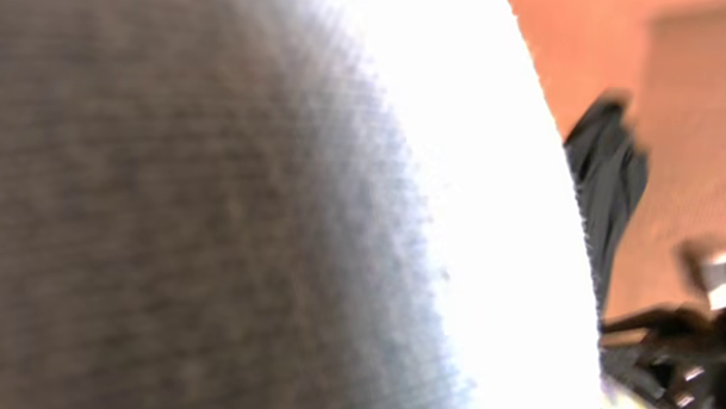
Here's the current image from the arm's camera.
more distant of point 701,97 / point 668,349: point 701,97
Euclidean distance point 664,211 to point 566,117 (inches): 13.4
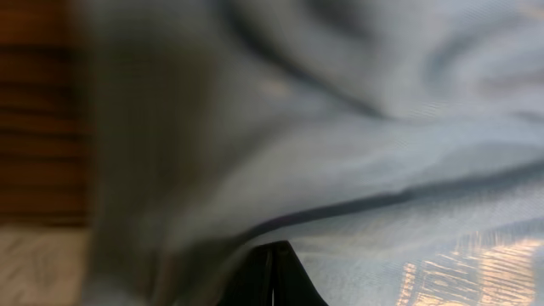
Euclidean distance point 478,257 to point 453,284 (inches): 0.6
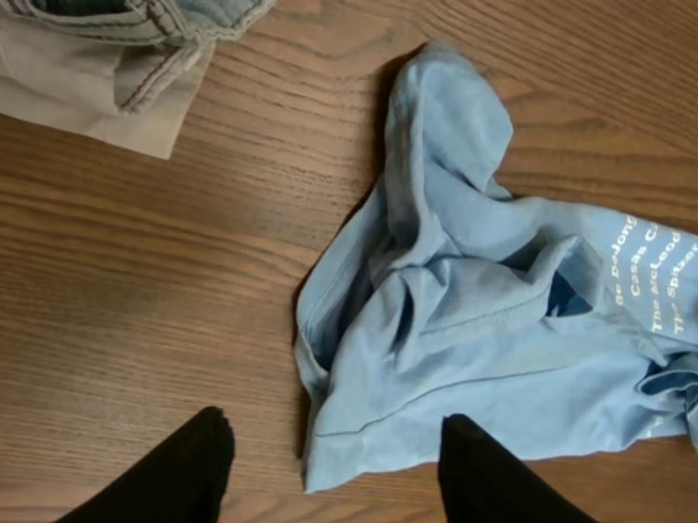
Euclidean distance point 42,160 to point 570,327 (inches): 12.5
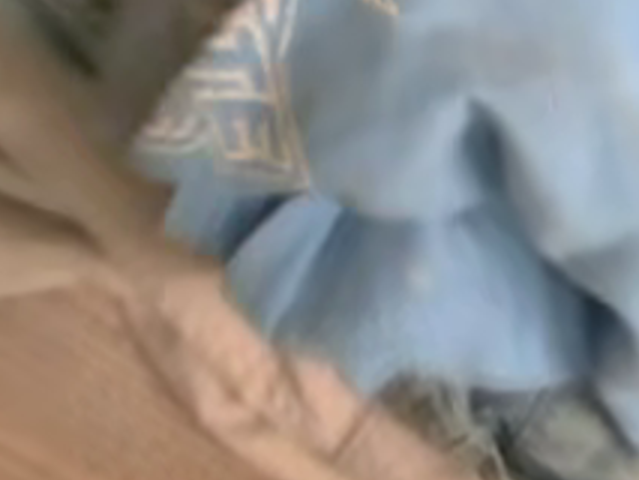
Euclidean distance point 19,226 to point 67,4 (inches): 2.7
